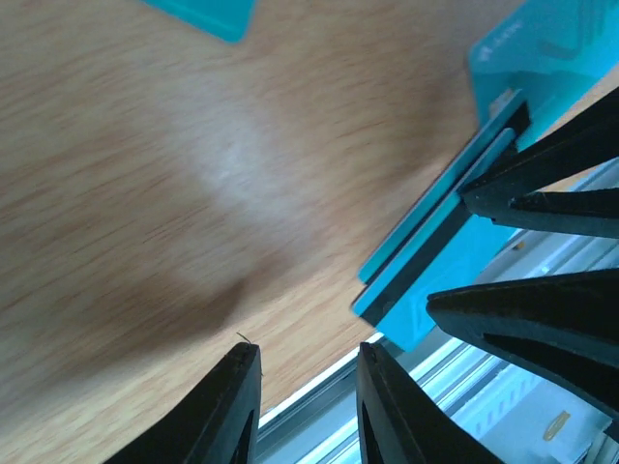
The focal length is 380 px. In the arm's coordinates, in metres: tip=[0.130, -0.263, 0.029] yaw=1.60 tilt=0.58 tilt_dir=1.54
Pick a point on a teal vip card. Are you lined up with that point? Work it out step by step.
Teal vip card: pixel (222, 18)
Going straight down, the gripper lands at: (267, 312)
Offset right in the picture ≈ -0.007 m
Offset up in the picture ≈ 0.076 m
Picture right, in the arm's axes = (cos(yaw), sin(yaw)) = (cos(1.60), sin(1.60)) = (-0.029, 1.000)
Picture up, in the arm's axes = (-sin(yaw), cos(yaw)) = (-1.000, -0.029)
Move = offset right × picture right + offset up × picture up = -0.007 × (-0.029, 1.000) + 0.076 × (-1.000, -0.029) = (-0.076, -0.009) m
Target = tip + move = (0.130, -0.263) + (-0.076, -0.009) = (0.054, -0.272) m
Length of the move = √((-0.076)² + (-0.009)²) = 0.077 m
Lined up (within 0.02 m)? 0.077 ≥ 0.02, so no
